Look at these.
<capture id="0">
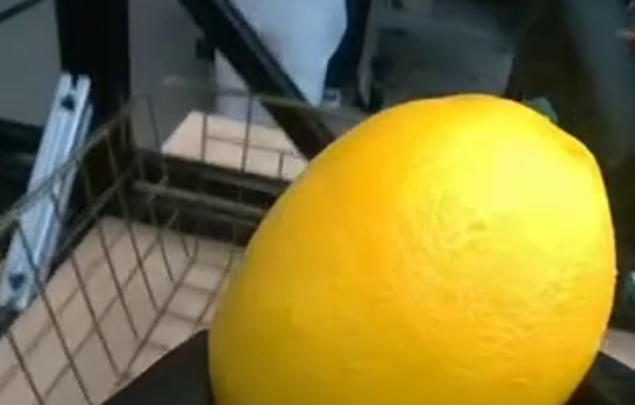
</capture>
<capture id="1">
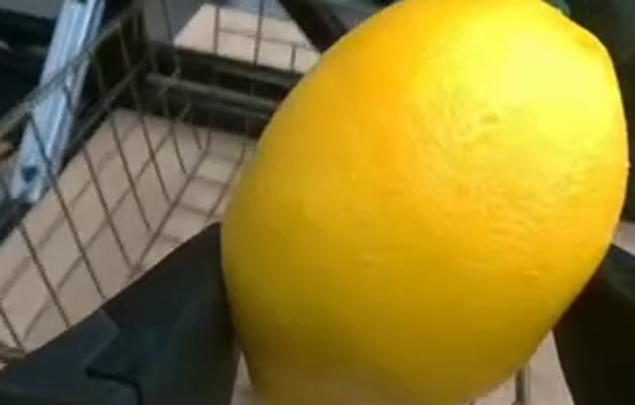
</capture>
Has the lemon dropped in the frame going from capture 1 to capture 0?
Yes
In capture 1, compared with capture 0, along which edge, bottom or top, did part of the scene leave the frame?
Top
